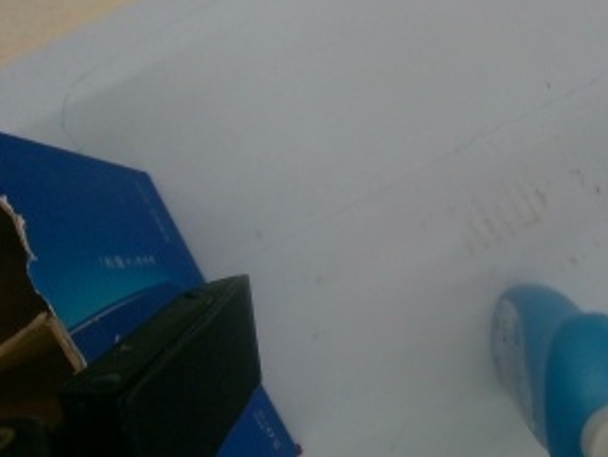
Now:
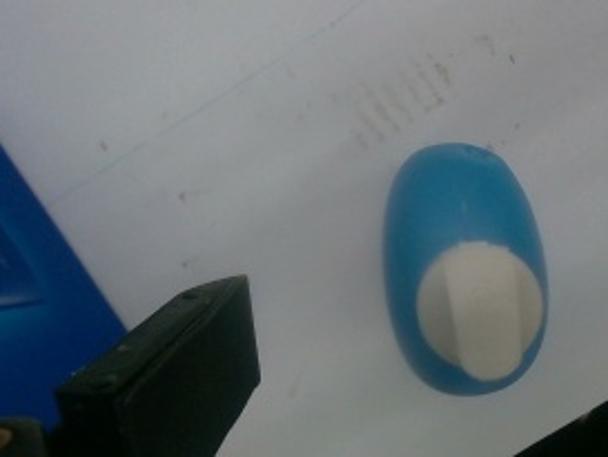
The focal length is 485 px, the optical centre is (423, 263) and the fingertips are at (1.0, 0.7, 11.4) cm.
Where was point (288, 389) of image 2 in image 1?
[388, 445]
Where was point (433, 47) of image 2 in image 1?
[535, 176]
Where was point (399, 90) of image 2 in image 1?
[505, 208]
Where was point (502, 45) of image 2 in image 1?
[590, 179]
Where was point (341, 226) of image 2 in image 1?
[446, 316]
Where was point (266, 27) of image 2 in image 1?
[400, 149]
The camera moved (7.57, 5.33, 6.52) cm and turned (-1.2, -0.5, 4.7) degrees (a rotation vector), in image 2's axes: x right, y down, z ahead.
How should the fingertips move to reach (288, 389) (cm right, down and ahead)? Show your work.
In image 1: (388, 445)
Lens distortion: small
Without the rotation = (388, 445) rotated by (1.2, 0.5, -4.7) degrees = (407, 435)
Parallax in x = 407 - 288 = 119 px
Pixels from centre = 407 - 423 = -16 px
Depth = (focal length × move right - pixels from centre × move ahead) / parallax = (485 × 7.57 - (-16) × 6.52) / 119 = (3671.45 - (-104.32)) / 119 = 3775.77 / 119 = 31.7 cm
Right of the camera = (x - centre x) × depth / focal length = (288 - 423) × 31.7 / 485 = -8.8 cm
Down from the camera = (y - centre y) × depth / focal length = (389 - 263) × 31.7 / 485 = 8.2 cm
From the fingertips = (right, down, depth) - fingertips = (-8.8, 8.2, 31.7) - (1.0, 0.7, 11.4) = (-9.8, 7.5, 20.3) cm
Between the fingers? no
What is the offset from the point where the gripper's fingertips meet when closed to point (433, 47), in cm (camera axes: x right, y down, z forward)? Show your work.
In image 1: (535, 176)
Lens distortion: small
Without the rotation = (535, 176) rotated by (1.2, 0.5, -4.7) degrees = (532, 156)
Parallax in y = 156 - 47 = 109 px
Pixels from centre = 156 - 263 = -107 px
Depth = (focal length × move down - pixels from centre × move ahead) / parallax = (485 × 5.33 - (-107) × 6.52) / 109 = (2585.05 - (-697.64)) / 109 = 3282.69 / 109 = 30.1 cm
Right of the camera = (x - centre x) × depth / focal length = (433 - 423) × 30.1 / 485 = 0.6 cm
Down from the camera = (y - centre y) × depth / focal length = (47 - 263) × 30.1 / 485 = -13.4 cm
From the fingertips = (right, down, depth) - fingertips = (0.6, -13.4, 30.1) - (1.0, 0.7, 11.4) = (-0.4, -14.1, 18.7) cm
Between the fingers? no
